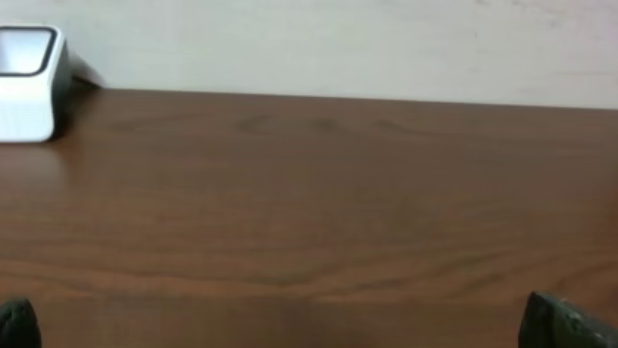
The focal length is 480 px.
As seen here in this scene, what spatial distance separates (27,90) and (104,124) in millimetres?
91

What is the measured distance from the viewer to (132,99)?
0.564 metres

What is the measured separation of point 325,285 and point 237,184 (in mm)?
140

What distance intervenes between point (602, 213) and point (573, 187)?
0.043 meters

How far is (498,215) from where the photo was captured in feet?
1.420

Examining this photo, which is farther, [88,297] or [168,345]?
[88,297]

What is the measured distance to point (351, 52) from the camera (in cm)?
59.0

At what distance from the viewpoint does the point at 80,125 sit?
0.495 meters

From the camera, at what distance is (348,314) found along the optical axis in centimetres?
31.8

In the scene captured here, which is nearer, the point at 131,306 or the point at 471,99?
the point at 131,306

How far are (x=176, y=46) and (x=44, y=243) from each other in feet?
1.007

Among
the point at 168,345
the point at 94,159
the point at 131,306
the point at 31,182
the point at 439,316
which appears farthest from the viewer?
the point at 94,159

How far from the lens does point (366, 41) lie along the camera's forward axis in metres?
0.585

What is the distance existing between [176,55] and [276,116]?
147mm

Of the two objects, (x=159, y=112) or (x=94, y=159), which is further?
(x=159, y=112)

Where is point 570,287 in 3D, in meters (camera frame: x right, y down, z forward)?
(0.191, 0.083, 0.365)

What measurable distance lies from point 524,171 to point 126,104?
1.458 feet

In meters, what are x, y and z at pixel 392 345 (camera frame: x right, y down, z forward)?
(0.051, 0.106, 0.300)

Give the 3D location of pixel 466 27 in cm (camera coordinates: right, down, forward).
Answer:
(18.9, -17.8, 58.7)

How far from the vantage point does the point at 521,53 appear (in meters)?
0.612

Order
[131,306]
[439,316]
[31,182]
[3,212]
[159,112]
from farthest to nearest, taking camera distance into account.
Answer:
[159,112] > [31,182] > [3,212] > [439,316] > [131,306]

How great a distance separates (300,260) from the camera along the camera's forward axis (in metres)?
0.356

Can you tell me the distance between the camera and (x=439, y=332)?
1.030 feet
